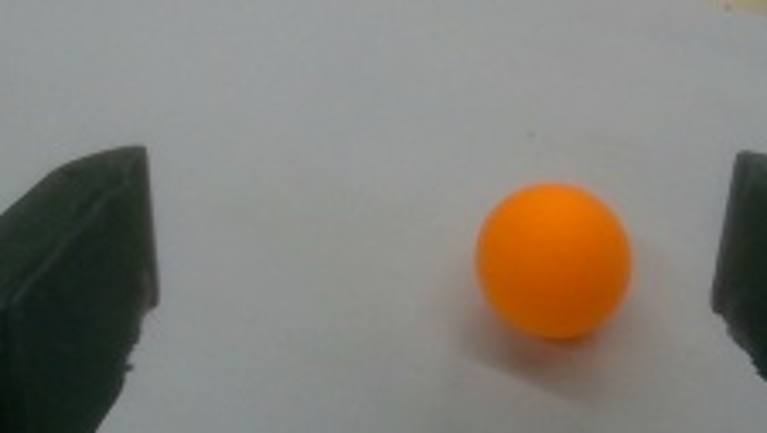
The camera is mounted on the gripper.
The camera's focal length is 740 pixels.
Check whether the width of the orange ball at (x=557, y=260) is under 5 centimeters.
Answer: Yes.
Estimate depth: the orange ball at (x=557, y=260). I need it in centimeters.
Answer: 18.4 centimeters.
